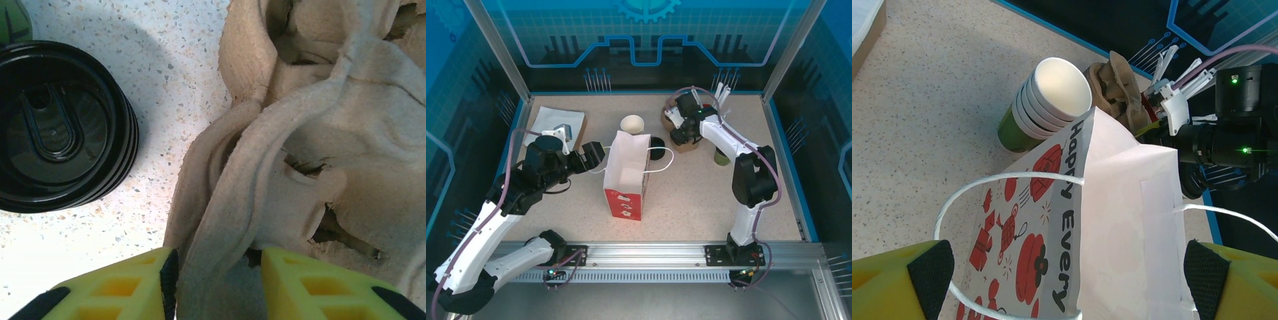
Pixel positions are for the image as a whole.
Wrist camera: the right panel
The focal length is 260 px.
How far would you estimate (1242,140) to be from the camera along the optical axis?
0.311 meters

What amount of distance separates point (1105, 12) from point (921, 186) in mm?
577

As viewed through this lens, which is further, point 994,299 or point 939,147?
point 939,147

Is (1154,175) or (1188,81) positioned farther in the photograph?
(1188,81)

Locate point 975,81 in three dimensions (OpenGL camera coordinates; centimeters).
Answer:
(-16.1, 14.0, -46.3)

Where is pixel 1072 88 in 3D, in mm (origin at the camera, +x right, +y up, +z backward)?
(10, 99, -361)

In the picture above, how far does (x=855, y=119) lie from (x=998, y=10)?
369 mm

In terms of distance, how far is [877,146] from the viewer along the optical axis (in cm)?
34.4

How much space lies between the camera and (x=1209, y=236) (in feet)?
2.360

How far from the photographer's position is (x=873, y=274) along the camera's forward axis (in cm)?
7.0

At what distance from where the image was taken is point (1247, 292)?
0.063m

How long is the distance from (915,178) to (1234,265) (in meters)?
0.383

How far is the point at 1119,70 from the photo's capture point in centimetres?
49.6

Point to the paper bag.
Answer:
[1118, 220]

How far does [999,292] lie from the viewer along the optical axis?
0.798 feet

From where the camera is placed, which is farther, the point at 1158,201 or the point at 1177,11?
the point at 1177,11

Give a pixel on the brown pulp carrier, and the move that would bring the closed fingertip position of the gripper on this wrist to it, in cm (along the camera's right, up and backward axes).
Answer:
(1118, 87), offset (9.7, 16.8, -38.4)

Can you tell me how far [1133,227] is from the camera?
26.5 centimetres

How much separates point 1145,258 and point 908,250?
0.221 meters
